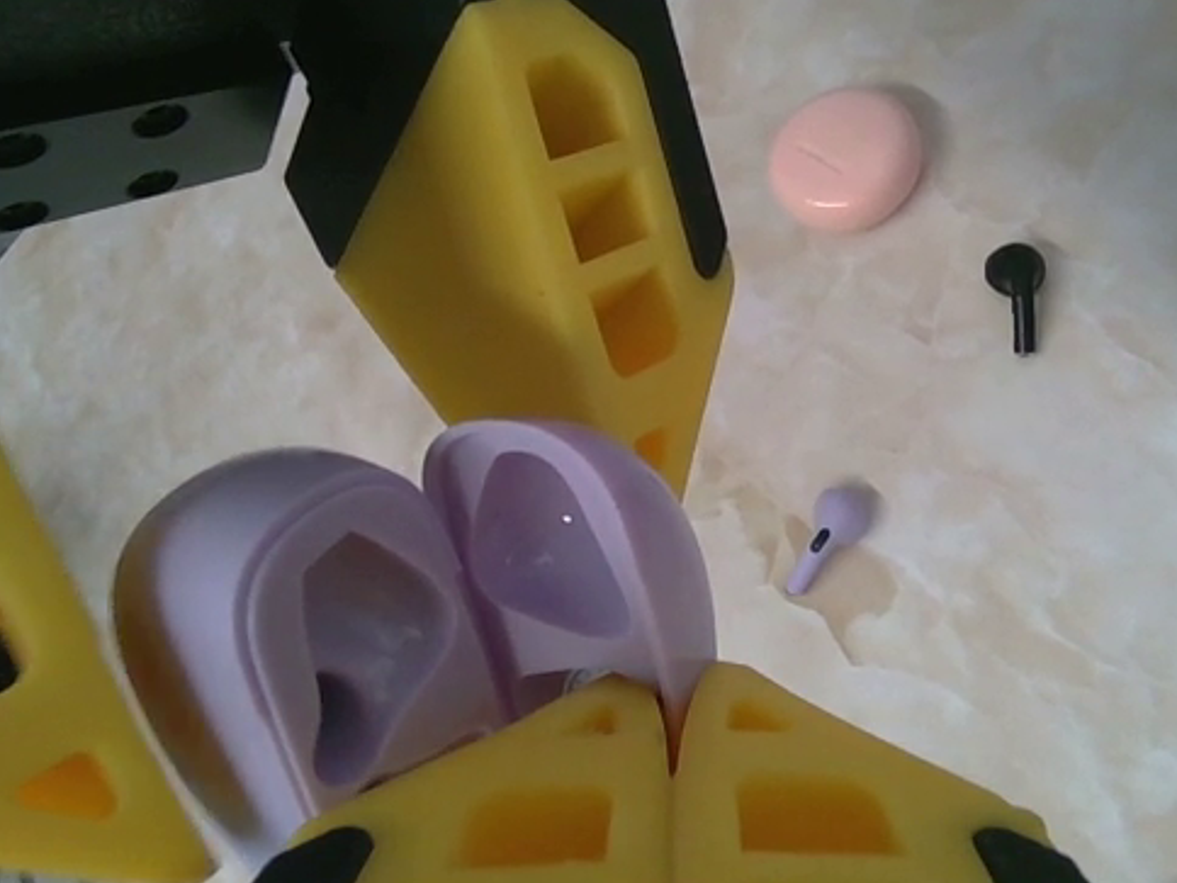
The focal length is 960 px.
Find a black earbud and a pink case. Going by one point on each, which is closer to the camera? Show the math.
Black earbud: at (1017, 285), depth ~ 26.7 cm
Pink case: at (847, 161), depth ~ 29.6 cm
Depths: 26.7 < 29.6
Closer to the camera: black earbud
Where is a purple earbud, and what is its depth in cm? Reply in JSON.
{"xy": [830, 536], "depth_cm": 26.5}
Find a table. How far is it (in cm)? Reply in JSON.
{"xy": [1158, 575], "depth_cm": 23.5}
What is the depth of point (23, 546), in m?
0.065
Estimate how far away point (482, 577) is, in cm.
8.6
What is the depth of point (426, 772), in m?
0.071
